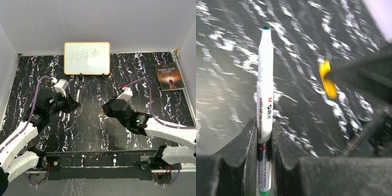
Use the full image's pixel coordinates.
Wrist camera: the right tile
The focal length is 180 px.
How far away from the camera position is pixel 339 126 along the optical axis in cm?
43.4

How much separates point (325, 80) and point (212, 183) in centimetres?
20.3

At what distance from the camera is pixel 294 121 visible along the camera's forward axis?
0.364 meters

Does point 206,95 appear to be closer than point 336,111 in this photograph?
Yes

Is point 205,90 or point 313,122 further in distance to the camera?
point 313,122

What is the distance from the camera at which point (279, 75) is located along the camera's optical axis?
1.217ft

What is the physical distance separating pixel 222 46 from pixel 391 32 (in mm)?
601

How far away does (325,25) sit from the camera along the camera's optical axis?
0.499 metres

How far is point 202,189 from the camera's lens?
0.095 ft

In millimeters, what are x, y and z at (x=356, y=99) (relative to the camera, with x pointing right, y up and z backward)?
(155, -3, -493)

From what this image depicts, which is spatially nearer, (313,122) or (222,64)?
(222,64)

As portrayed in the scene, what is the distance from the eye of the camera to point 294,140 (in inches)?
13.89

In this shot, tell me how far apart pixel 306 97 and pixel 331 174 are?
36.6 cm

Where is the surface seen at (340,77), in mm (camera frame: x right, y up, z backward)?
(52, 24, -220)

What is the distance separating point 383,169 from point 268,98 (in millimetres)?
80

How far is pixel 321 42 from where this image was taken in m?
0.472

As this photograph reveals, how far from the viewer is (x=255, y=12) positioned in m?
0.376

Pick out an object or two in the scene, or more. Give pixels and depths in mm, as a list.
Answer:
- whitish pen [265, 82]: 103 mm
- yellow cap [330, 90]: 232 mm
